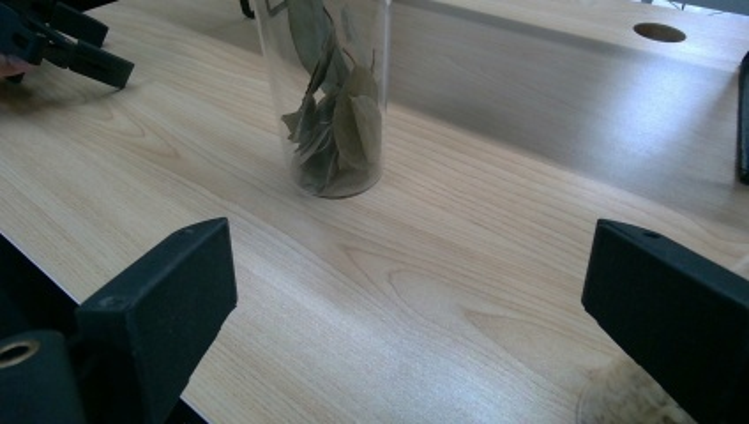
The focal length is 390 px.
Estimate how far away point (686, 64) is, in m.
0.356
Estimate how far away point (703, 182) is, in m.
0.248
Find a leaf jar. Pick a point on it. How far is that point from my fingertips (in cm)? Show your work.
Where the fingertips would meet: pixel (404, 233), depth: about 11.2 cm
Leaf jar: pixel (325, 36), depth: about 17.2 cm
Forward = object depth - fingertip depth = 17.2 - 11.2 = 6.0 cm
Right of the fingertips: about -3.0 cm
Down from the fingertips: about -8.5 cm
Straight-line distance = sqrt(forward^2 + right^2 + down^2) = sqrt(6.0^2 + (-3.0)^2 + (-8.5)^2) = 10.8 cm
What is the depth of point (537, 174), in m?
0.251
